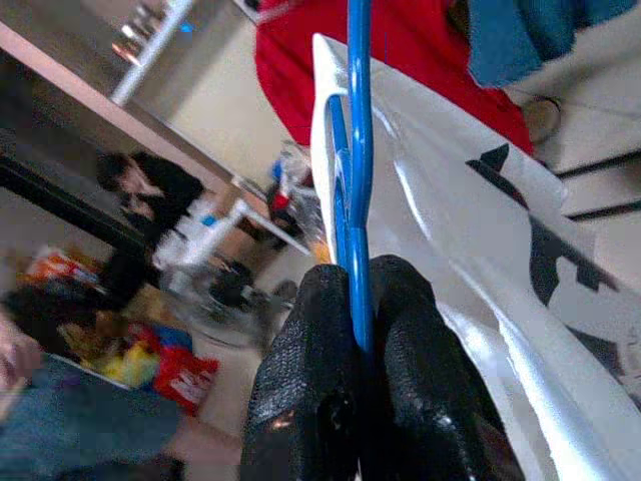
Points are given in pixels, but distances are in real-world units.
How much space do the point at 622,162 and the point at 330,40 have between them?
90.2 cm

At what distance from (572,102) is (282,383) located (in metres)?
1.214

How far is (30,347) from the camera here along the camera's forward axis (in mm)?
822

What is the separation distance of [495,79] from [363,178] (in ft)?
1.906

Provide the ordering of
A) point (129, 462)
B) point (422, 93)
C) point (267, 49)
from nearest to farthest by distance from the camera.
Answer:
point (422, 93)
point (267, 49)
point (129, 462)

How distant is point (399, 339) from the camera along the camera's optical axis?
6.6 centimetres

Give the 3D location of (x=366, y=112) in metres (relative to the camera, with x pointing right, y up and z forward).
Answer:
(0.009, 0.023, 0.076)

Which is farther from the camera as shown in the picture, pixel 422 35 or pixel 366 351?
pixel 422 35

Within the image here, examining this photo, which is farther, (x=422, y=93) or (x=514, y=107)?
(x=514, y=107)

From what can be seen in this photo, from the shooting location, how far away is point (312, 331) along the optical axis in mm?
65

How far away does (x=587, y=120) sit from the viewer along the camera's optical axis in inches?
37.89

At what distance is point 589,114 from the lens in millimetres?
967

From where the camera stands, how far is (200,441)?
110.9 cm

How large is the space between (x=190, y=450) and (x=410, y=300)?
1228mm

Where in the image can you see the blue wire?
[356, 180]

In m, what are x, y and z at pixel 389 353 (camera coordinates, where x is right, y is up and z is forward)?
(0.011, -0.019, 0.065)

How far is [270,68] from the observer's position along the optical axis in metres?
0.783

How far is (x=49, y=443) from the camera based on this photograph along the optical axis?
838 mm
